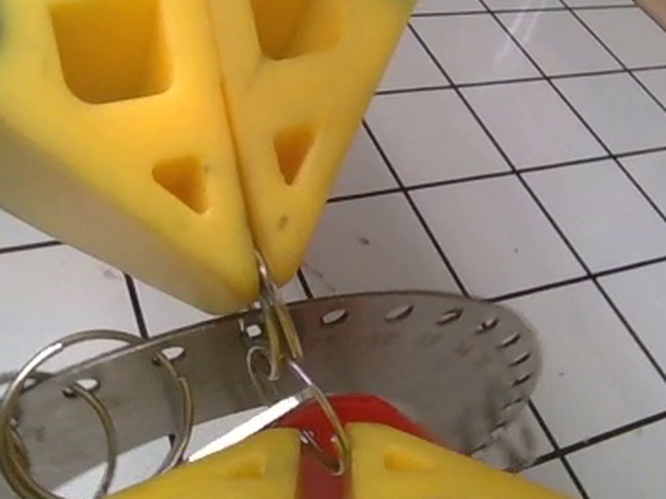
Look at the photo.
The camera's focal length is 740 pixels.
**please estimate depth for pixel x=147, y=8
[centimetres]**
6.9 cm

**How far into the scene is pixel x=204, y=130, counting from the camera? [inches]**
2.8 in

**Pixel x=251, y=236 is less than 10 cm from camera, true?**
yes

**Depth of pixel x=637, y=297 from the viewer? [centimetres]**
50.5 cm

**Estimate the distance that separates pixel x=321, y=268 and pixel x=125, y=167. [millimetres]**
389 mm

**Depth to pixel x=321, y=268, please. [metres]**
0.456 m

